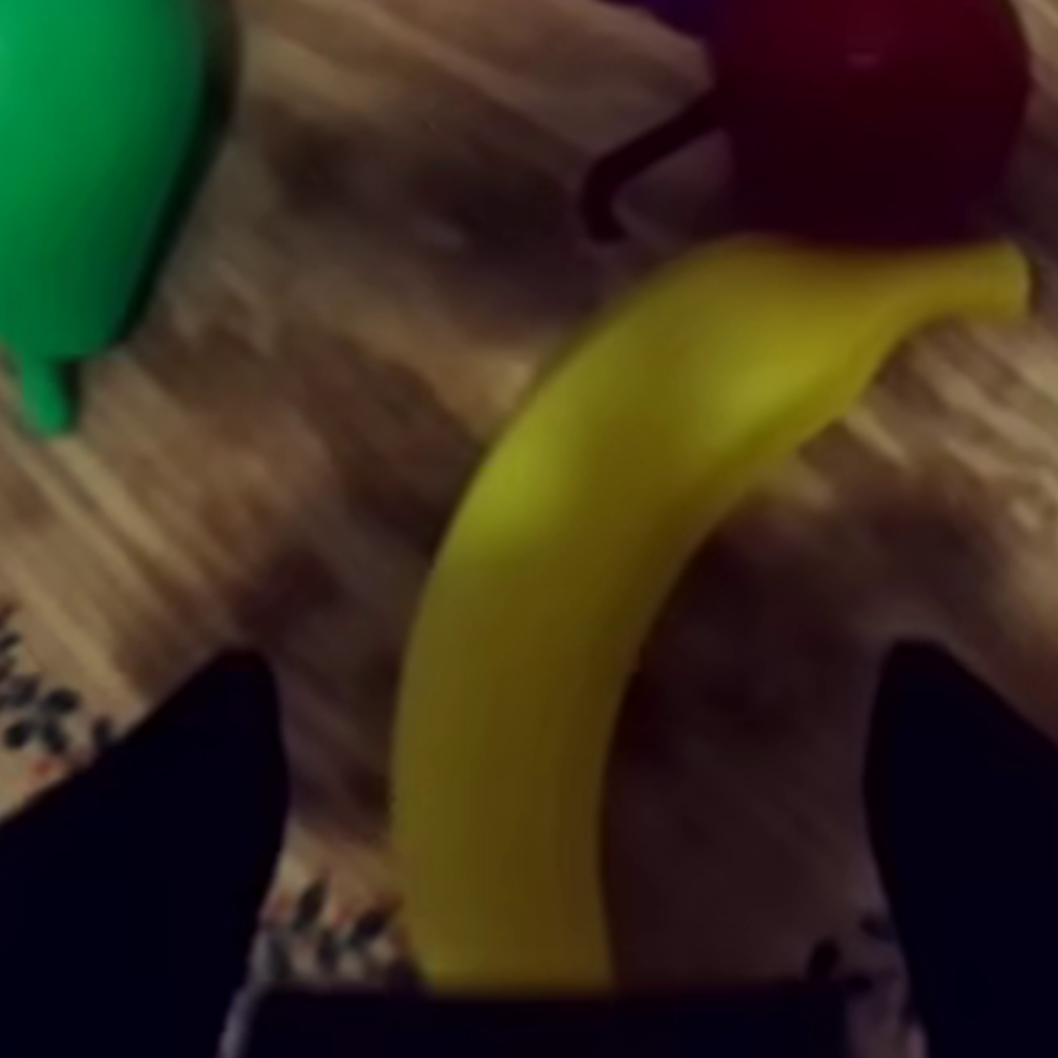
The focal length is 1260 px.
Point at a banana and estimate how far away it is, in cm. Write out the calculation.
Position in the image: (728, 358)
Opposite edges: (411, 941), (837, 251)
Span in the image = √((837 − 411)² + (941 − 251)²) = 811 px
Real span ≈ 11.5 cm
Depth = focal length × real span / span in the image = 1260 × 11.5 / 811 = 17.9 cm
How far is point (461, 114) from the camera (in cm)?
20.0
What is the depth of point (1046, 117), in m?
0.184
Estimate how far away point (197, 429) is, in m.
0.207
